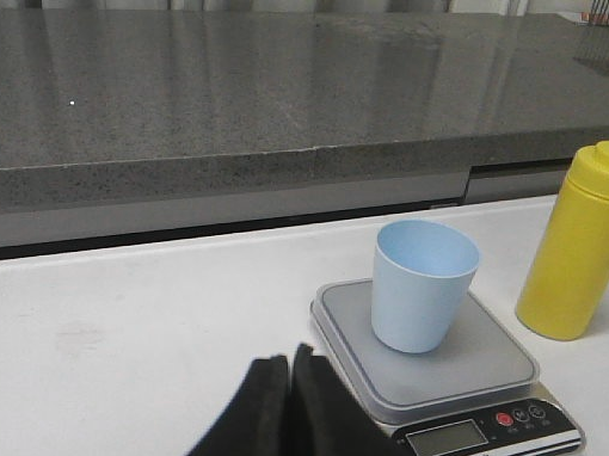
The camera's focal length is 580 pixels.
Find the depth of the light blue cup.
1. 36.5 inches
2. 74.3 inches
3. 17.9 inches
3. 17.9 inches

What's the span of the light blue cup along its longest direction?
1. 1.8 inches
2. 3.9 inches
2. 3.9 inches

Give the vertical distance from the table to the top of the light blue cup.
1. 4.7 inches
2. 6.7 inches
1. 4.7 inches

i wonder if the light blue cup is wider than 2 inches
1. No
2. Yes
2. Yes

